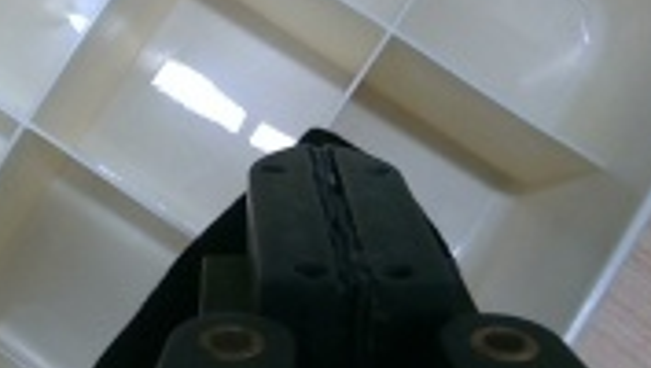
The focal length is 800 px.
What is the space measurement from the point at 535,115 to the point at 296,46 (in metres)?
0.071

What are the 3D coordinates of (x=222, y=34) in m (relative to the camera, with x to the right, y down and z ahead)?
(-0.030, -0.043, 0.226)

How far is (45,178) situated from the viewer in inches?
8.23

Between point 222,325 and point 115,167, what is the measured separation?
0.157 meters

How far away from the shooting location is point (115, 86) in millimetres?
220

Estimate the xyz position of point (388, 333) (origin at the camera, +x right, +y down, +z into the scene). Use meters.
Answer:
(0.006, 0.014, 0.079)

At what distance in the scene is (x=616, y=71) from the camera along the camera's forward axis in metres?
0.226

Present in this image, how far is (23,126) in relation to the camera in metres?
0.172

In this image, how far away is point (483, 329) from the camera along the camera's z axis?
2.94 inches

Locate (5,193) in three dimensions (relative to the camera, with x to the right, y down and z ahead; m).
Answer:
(-0.077, 0.002, 0.186)

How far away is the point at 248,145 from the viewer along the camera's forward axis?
0.225 m

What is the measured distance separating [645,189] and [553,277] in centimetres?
2.9

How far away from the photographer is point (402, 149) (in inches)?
9.00

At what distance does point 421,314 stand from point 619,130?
0.437ft

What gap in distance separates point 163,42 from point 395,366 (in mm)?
164

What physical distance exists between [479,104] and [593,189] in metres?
0.031

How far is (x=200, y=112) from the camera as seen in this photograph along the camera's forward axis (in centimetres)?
22.4

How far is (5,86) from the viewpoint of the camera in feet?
0.720
